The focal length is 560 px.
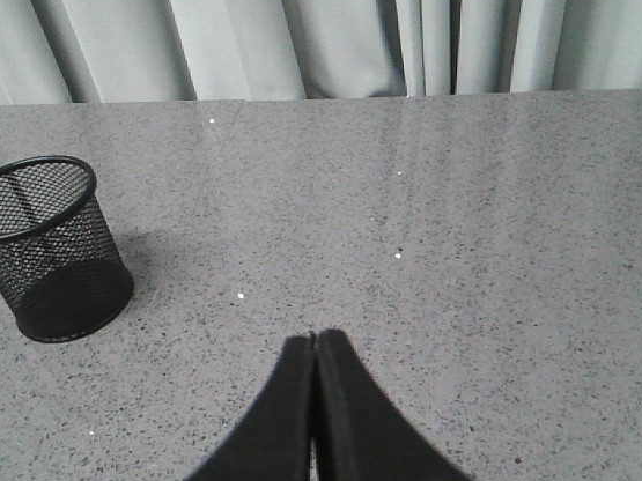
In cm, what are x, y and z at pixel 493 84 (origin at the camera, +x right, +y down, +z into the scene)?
(19.3, -17.4, 63.2)

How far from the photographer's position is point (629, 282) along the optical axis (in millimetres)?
384

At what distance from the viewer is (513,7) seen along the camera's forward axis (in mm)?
581

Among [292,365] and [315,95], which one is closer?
[292,365]

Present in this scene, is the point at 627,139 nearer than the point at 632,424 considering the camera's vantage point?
No

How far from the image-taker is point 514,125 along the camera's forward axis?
54.6cm

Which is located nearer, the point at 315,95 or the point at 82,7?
the point at 82,7

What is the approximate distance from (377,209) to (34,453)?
0.29 m

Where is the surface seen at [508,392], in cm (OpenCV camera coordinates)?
(10.7, 8.7, 32.9)

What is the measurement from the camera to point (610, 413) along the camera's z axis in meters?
0.32

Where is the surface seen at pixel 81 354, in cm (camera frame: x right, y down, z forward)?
(-15.7, 7.5, 37.7)

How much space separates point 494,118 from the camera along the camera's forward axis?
0.56m

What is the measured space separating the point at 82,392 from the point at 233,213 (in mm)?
187

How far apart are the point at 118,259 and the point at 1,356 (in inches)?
3.77

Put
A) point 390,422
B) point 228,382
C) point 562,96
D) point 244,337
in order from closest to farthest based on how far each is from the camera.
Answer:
point 390,422
point 228,382
point 244,337
point 562,96

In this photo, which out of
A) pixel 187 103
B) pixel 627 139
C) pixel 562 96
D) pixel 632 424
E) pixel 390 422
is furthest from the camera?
pixel 187 103

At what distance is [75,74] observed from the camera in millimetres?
669

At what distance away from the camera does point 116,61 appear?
0.63 metres

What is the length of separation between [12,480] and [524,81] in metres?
0.57

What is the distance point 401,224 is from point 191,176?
0.21 metres

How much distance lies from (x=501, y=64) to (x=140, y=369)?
0.49 m

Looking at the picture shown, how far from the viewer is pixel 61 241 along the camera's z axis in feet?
1.12

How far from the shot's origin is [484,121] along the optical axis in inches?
21.83
